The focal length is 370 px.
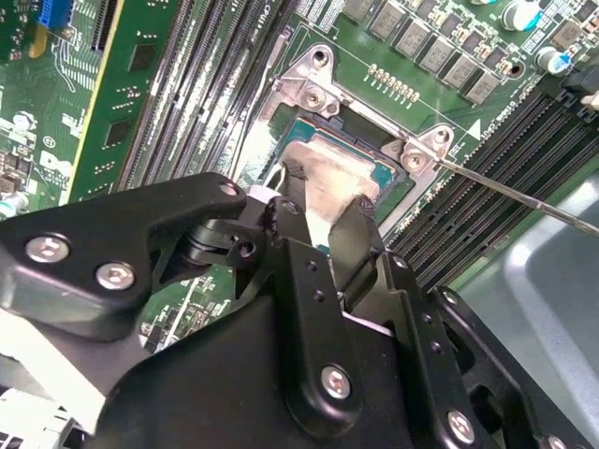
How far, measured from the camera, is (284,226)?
0.104 meters

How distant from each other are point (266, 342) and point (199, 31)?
11.0 cm

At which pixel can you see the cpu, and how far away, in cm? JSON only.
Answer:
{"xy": [327, 178], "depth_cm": 15.0}

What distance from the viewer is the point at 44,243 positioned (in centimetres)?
6.2

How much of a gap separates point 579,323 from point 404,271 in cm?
7.3

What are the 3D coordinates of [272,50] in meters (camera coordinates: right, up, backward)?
(-0.009, 0.061, -0.131)

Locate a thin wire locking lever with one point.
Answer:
(510, 194)

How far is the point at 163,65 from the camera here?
0.133m

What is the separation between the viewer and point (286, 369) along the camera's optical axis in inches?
2.58

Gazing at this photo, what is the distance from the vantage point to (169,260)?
100 millimetres

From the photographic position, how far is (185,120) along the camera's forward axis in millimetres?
146

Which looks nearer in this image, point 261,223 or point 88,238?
point 88,238

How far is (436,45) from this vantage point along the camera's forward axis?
0.122 metres

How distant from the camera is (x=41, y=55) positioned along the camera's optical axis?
0.138 metres

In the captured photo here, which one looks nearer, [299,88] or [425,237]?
[299,88]

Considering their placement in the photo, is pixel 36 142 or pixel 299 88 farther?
pixel 36 142

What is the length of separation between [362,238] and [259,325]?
66 mm

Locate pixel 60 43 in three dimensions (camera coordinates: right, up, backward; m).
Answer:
(-0.087, 0.066, -0.135)
